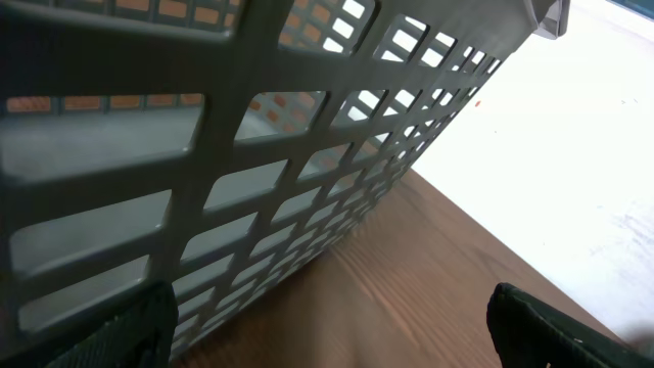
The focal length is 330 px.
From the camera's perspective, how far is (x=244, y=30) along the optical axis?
62 millimetres

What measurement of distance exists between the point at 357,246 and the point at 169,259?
0.314m

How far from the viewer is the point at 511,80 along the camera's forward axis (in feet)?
1.806

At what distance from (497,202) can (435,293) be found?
28.6cm

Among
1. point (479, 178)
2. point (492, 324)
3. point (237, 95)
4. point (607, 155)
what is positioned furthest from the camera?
point (479, 178)

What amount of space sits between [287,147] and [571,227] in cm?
61.1

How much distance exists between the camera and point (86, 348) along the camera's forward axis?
6.4cm

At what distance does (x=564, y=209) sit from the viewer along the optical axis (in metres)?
0.545

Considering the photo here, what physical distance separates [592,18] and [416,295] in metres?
0.472

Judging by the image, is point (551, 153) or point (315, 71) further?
point (551, 153)

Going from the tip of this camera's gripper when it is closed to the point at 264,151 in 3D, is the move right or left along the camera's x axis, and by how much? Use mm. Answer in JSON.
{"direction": "left", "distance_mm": 18}

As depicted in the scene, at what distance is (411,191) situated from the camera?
581mm

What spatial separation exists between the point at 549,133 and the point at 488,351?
1.202 ft

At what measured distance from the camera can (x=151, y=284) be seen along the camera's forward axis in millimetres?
97

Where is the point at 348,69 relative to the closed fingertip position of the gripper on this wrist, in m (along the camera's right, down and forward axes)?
(0.007, -0.068, 0.004)

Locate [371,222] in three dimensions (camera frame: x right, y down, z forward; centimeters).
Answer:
(5.7, 5.1, 45.1)

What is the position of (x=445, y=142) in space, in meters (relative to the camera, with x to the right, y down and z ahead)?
(0.220, -0.080, 0.630)

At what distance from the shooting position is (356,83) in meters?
0.108

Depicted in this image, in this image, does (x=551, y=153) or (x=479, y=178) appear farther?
(x=479, y=178)

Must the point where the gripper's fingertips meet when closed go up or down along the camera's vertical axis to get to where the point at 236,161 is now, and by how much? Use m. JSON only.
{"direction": "up", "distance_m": 0.040}

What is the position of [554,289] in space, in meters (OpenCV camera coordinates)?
(0.378, 0.177, 0.552)

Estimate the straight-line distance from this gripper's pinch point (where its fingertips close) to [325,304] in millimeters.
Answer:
232

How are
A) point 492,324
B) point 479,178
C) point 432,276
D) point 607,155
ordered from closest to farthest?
point 492,324, point 432,276, point 607,155, point 479,178

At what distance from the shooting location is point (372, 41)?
0.320 feet

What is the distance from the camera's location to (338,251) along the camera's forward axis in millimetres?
376

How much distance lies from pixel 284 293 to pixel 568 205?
0.501 meters

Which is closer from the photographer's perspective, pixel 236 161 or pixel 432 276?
pixel 236 161
